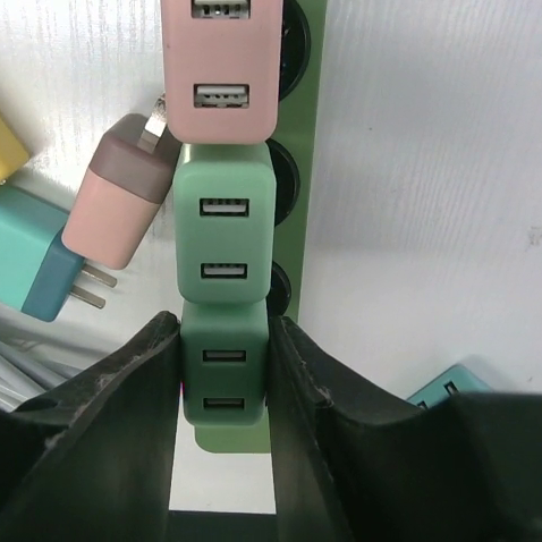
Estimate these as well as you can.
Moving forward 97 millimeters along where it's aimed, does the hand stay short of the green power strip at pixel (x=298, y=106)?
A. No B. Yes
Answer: A.
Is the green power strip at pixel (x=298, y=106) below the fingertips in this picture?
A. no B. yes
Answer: A.
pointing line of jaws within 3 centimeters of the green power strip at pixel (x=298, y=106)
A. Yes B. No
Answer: B.
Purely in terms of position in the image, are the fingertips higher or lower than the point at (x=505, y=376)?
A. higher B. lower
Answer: A.
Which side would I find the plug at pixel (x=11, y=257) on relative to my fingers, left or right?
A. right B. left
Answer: B.
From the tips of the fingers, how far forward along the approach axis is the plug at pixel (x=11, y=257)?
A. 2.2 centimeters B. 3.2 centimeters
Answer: B.
